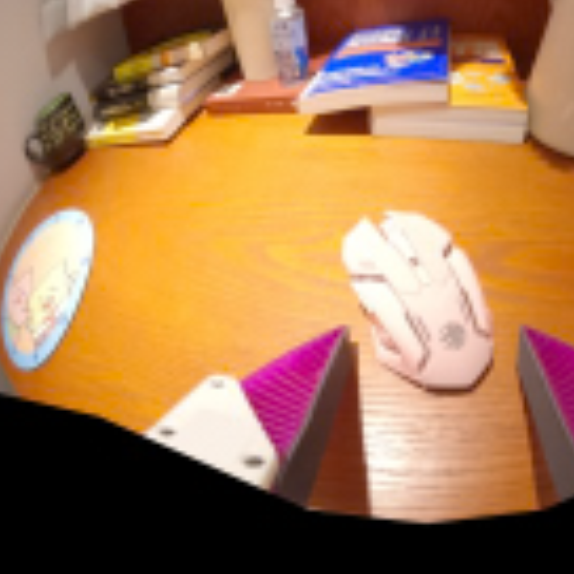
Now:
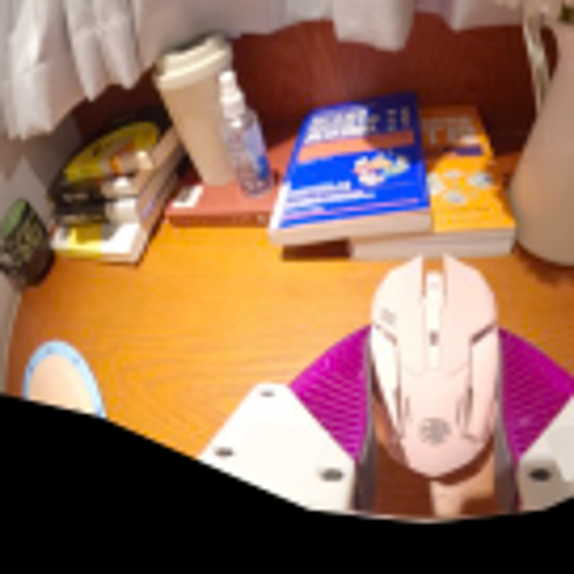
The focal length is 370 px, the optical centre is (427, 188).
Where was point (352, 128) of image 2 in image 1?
[387, 38]
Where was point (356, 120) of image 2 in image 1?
[392, 34]
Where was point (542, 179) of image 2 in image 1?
[553, 66]
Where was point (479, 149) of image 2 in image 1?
[501, 61]
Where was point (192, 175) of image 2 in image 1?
[235, 75]
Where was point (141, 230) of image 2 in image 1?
[178, 113]
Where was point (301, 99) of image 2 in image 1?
[345, 20]
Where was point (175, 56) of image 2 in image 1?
out of view
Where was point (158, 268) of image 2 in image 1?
[188, 143]
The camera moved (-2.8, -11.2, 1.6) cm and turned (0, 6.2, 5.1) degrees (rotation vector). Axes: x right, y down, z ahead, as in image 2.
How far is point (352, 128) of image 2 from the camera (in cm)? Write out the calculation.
Same point in image 1: (387, 38)
Lens distortion: too large to triangulate
Depth ≈ 40.7 cm
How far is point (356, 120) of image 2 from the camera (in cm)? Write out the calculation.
Same point in image 1: (392, 34)
Lens distortion: too large to triangulate
Depth ≈ 42.1 cm
